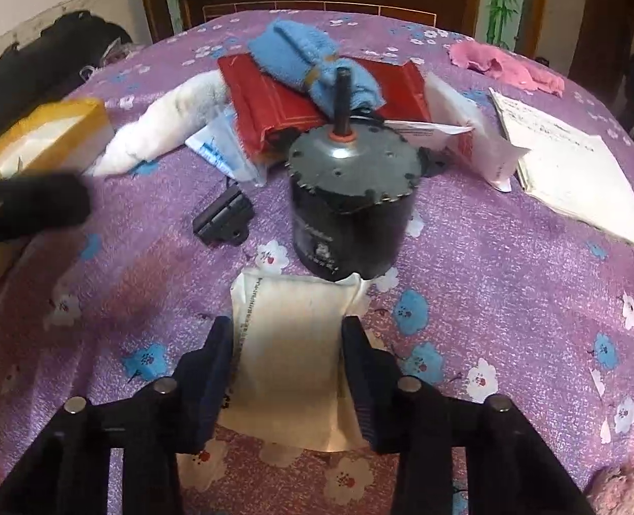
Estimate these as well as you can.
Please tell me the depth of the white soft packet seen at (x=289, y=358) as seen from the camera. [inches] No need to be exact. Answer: 5
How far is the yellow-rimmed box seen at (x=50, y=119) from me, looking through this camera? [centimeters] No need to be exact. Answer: 23
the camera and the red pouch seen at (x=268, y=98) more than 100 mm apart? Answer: Yep.
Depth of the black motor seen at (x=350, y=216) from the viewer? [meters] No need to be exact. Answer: 0.12
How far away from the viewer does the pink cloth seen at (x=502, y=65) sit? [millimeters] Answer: 323
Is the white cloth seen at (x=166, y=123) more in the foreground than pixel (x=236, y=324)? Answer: Nope.
